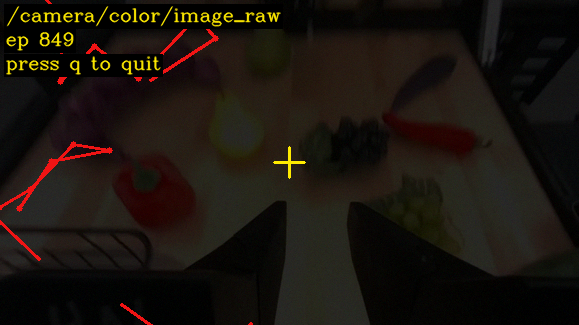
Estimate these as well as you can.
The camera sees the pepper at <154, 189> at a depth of 31.1 cm.
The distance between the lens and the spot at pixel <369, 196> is 37.6 cm.
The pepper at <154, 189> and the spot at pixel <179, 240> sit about 8.0 cm from each other.
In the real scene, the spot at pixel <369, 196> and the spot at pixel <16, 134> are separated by 54.8 cm, point to point.
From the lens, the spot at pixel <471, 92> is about 48.9 cm away.
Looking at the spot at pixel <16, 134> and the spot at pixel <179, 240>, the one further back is the spot at pixel <16, 134>.
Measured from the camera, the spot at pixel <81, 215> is 38.5 cm away.
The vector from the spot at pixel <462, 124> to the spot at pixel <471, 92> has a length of 8.8 cm.
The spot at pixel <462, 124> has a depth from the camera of 44.2 cm.
